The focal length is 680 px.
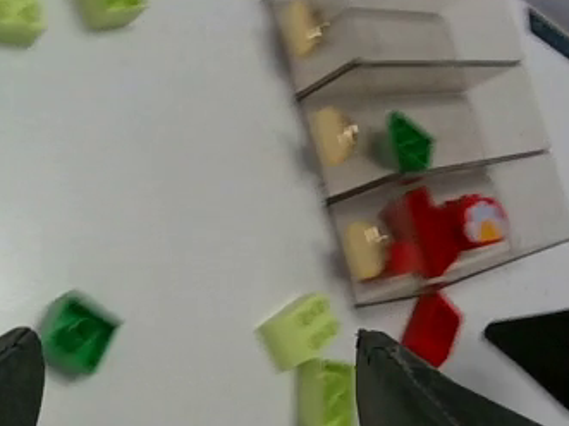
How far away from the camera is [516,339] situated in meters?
0.410

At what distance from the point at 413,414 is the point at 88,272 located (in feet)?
0.932

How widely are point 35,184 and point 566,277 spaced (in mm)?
539

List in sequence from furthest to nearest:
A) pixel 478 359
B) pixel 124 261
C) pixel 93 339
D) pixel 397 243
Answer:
pixel 478 359 > pixel 397 243 > pixel 124 261 > pixel 93 339

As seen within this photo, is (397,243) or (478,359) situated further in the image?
(478,359)

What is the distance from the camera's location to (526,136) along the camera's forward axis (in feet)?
2.017

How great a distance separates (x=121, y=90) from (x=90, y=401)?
0.184 m

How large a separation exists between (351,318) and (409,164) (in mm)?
131

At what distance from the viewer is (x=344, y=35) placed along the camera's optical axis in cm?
45.9

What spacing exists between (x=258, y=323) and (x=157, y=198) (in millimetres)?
102

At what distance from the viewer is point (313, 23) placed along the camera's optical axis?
1.537ft

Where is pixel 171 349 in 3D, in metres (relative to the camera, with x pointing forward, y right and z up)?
(0.378, -0.065, -0.078)

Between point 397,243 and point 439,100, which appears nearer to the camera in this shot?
point 397,243

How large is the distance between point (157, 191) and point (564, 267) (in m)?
0.465

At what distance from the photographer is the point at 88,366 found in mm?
324

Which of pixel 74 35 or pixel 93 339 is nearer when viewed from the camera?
pixel 93 339

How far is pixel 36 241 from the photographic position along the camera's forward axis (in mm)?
344

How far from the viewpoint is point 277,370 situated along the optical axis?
1.390ft

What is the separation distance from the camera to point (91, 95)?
390mm

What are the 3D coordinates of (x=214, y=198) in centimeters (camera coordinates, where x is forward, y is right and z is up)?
(42.8, -4.5, 0.9)

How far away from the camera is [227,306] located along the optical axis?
1.354ft

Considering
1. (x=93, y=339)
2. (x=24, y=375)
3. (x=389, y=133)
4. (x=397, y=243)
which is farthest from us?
(x=389, y=133)

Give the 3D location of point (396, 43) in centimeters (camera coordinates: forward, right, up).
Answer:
(60.1, 9.4, 14.4)
